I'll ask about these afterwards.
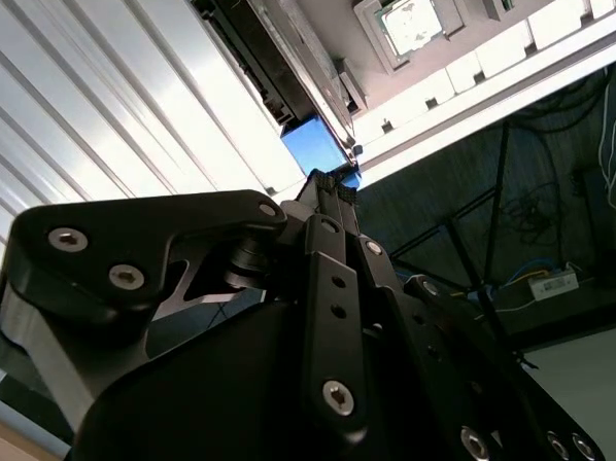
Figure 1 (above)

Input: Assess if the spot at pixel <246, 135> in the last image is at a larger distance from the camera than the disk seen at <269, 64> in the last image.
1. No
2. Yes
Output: 2
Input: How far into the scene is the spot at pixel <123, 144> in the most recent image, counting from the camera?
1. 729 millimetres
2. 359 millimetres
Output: 2
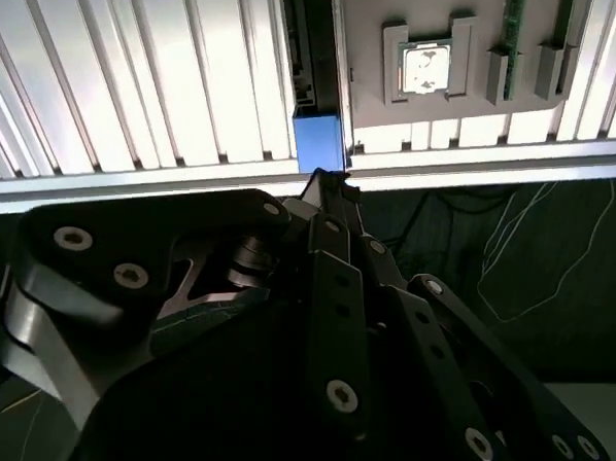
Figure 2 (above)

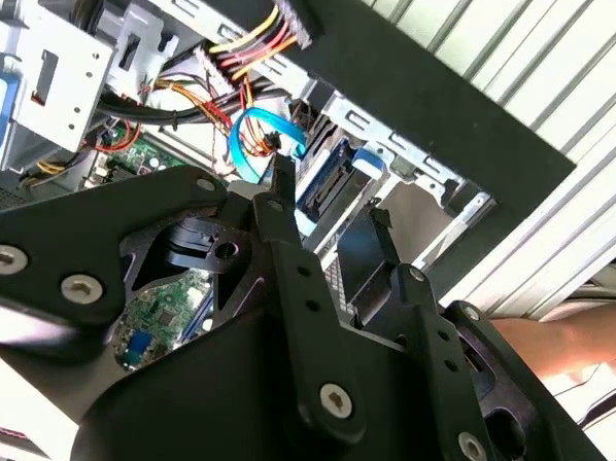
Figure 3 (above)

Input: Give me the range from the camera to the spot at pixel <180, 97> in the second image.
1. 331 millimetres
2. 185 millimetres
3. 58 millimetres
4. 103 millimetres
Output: 1
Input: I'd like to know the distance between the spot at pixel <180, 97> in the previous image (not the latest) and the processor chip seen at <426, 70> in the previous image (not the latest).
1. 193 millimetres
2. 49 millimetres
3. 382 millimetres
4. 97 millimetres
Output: 1
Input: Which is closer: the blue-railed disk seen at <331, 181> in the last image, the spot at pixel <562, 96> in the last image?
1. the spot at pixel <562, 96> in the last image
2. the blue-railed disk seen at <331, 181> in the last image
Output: 2
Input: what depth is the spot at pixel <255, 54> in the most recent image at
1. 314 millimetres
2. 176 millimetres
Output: 2
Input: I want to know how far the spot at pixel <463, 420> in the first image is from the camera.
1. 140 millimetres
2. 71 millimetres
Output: 2
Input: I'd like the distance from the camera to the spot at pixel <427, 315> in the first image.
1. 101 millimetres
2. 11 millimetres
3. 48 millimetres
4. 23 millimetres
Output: 1
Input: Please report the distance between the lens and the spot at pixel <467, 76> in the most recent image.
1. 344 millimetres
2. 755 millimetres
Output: 1
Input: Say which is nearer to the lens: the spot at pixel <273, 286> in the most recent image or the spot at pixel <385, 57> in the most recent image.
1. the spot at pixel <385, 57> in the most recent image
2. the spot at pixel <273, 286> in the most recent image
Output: 2
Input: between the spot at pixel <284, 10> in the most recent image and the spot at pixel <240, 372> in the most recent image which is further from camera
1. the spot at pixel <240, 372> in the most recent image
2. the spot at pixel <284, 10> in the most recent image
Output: 2
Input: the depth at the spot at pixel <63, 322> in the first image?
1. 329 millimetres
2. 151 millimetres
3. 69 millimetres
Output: 3
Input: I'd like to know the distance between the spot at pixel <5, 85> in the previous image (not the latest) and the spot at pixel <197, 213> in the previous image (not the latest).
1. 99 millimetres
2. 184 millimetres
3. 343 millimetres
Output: 3
